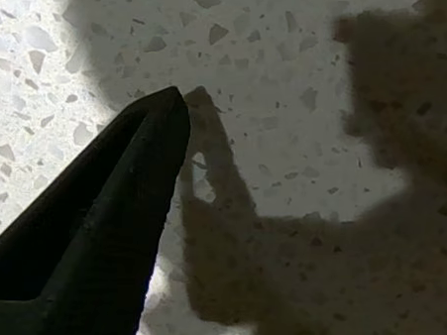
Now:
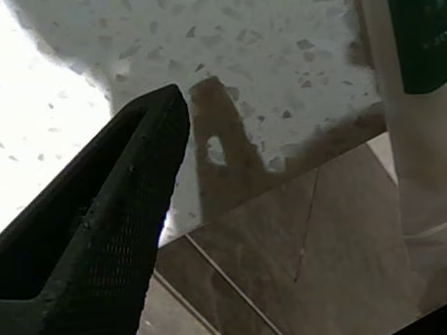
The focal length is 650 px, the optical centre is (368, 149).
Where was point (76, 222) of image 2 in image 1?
on the gripper
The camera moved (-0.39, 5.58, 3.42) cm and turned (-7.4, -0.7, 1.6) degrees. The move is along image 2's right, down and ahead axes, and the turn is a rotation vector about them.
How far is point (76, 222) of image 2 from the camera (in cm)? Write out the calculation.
Same point in image 1: it moves with the camera, so can't triangulate
Estimated depth: about 8.9 cm
